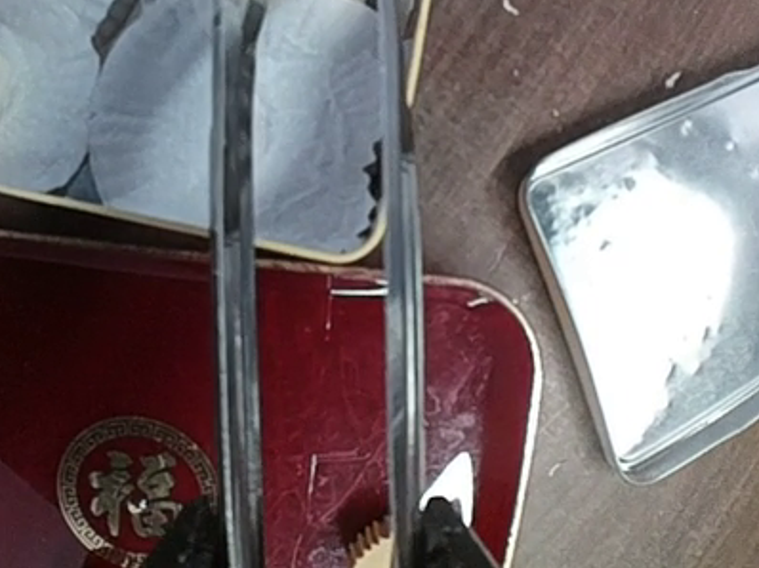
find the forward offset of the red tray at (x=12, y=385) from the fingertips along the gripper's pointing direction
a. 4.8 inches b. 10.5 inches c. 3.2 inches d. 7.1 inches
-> c
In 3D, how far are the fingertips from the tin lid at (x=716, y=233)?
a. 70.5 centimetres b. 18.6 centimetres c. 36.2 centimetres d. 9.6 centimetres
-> b
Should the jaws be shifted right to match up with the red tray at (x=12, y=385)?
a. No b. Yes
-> a
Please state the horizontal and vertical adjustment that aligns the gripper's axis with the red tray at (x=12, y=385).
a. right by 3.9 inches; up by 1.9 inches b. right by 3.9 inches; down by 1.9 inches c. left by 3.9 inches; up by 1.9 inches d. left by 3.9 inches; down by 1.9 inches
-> d
